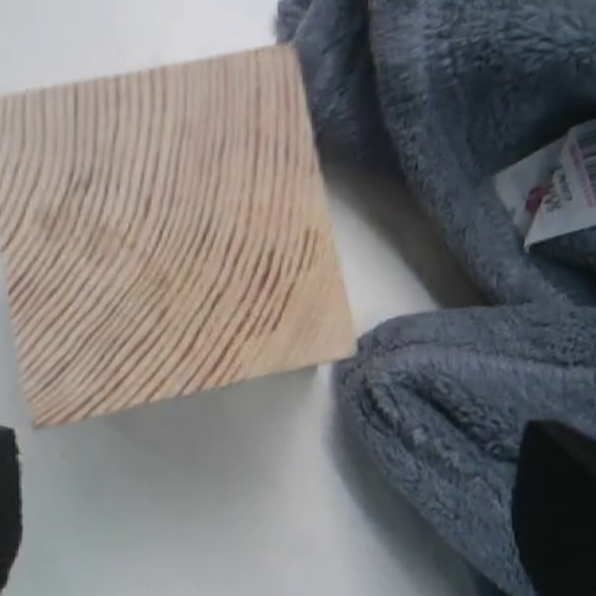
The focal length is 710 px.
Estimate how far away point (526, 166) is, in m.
0.22
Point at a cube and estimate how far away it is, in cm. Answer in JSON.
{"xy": [163, 231], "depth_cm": 17.0}
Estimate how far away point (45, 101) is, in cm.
17.2
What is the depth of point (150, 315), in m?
0.17
